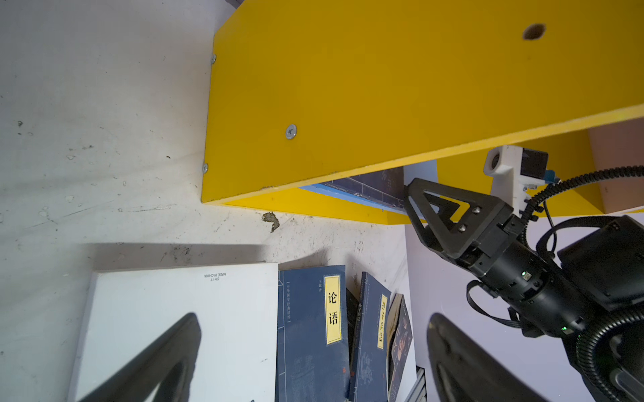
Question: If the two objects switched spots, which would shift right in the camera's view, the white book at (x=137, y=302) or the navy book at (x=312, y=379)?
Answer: The white book

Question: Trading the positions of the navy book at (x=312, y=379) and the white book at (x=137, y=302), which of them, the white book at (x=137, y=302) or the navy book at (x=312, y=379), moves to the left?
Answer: The navy book

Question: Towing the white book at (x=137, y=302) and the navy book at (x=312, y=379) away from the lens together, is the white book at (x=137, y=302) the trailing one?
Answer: Yes

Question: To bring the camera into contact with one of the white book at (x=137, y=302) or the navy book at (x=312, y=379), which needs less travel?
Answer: The white book

